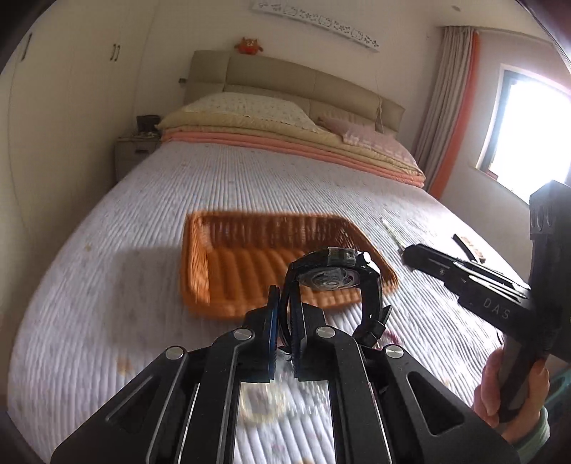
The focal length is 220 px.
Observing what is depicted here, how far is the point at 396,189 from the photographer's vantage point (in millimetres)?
1092

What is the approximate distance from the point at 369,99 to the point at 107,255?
2.011 meters

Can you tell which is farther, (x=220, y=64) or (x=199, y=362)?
(x=220, y=64)

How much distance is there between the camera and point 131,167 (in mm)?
1267

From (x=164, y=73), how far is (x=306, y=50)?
117.0cm

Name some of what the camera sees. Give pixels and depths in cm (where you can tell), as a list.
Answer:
- black wristwatch (334, 272): 13.0 cm
- orange wicker basket (199, 256)

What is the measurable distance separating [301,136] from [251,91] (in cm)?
66.5

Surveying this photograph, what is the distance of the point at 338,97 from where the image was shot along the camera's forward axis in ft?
4.832

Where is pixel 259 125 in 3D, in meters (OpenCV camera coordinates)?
(-0.128, -0.552, 0.997)

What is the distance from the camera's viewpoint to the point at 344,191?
2.500 feet

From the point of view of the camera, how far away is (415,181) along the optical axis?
1.379m

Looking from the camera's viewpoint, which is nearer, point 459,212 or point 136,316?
point 136,316

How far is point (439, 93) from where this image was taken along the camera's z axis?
150.2 centimetres

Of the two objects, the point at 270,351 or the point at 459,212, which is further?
the point at 459,212

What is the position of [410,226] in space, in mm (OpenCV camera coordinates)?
(425, -33, 665)

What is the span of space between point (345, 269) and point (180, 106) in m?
1.887

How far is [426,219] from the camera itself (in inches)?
31.33

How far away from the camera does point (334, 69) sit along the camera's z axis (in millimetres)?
1441
